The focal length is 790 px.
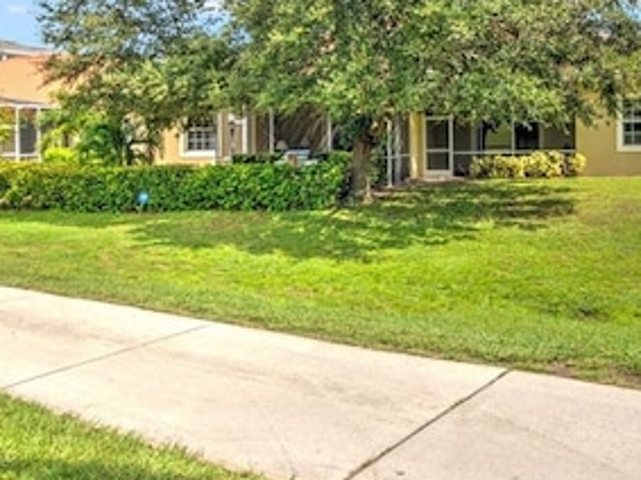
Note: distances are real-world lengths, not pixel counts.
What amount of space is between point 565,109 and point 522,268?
5.72m

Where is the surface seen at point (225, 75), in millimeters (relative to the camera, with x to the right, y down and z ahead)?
(-1664, -2927, 14082)

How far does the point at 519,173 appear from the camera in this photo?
66.2 ft

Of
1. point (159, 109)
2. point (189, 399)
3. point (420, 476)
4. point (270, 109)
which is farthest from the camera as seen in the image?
point (159, 109)

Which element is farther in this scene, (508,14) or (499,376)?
(508,14)

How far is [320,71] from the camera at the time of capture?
39.9 ft

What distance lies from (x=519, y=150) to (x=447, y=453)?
58.3ft

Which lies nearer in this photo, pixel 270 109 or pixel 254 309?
pixel 254 309

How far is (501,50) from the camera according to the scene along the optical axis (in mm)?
11648

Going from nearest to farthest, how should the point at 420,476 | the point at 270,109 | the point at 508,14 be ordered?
the point at 420,476
the point at 508,14
the point at 270,109

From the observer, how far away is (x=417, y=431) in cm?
442

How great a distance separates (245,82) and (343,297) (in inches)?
230

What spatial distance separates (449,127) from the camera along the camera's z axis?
21480 millimetres

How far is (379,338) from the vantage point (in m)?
6.33

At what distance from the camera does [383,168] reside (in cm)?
1978

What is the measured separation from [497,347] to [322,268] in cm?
451

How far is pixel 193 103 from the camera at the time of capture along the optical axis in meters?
15.2

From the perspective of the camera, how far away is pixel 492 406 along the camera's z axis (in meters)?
4.74

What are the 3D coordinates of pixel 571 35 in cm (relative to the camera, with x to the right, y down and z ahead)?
(417, -339, 1243)

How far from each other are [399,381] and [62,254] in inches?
288

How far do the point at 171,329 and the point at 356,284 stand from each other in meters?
2.86

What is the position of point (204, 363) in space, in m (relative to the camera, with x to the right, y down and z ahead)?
(-0.80, 0.86, 5.93)

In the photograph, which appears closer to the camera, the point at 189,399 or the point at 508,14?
the point at 189,399
